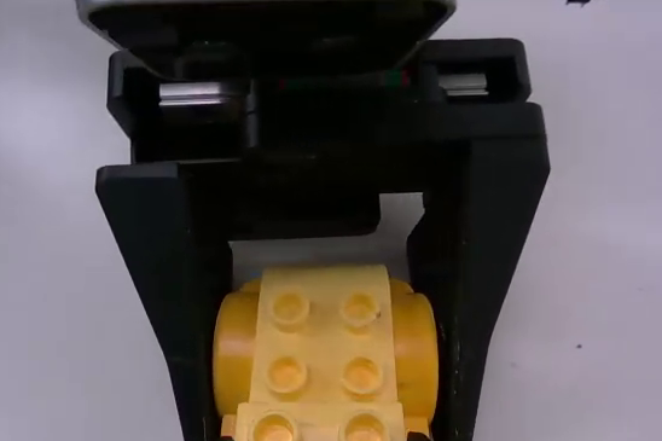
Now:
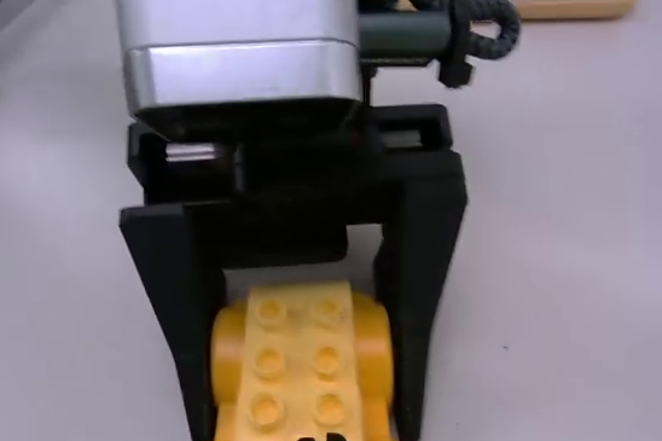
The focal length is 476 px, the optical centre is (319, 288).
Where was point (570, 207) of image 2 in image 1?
[651, 171]
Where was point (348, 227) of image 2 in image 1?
[382, 196]
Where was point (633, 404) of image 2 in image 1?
out of view
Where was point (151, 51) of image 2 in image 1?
out of view
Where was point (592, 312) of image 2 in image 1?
out of view
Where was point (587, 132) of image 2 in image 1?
out of view
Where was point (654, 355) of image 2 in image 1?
out of view
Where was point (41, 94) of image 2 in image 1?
[29, 32]
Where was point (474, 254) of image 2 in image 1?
[537, 228]
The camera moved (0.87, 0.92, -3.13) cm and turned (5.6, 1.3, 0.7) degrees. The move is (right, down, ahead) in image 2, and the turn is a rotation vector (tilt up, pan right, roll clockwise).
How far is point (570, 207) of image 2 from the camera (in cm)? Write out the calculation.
In image 1: (651, 171)
Lens distortion: small
With the camera's turn undone = (651, 171) rotated by (-5.6, -1.3, -0.7) degrees = (628, 217)
Disparity in x = 628 - 570 = 58 px
Pixels from centre = 628 - 319 = 309 px
Depth = (focal length * move right - pixels from centre * move ahead) / disparity = (476 * 0.87 - 309 * (-3.13)) / 58 = (414.12 - (-967.17)) / 58 = 1381.29 / 58 = 23.8 cm
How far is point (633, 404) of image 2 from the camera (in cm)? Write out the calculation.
In image 1: out of view, so can't triangulate
Depth: about 16.5 cm
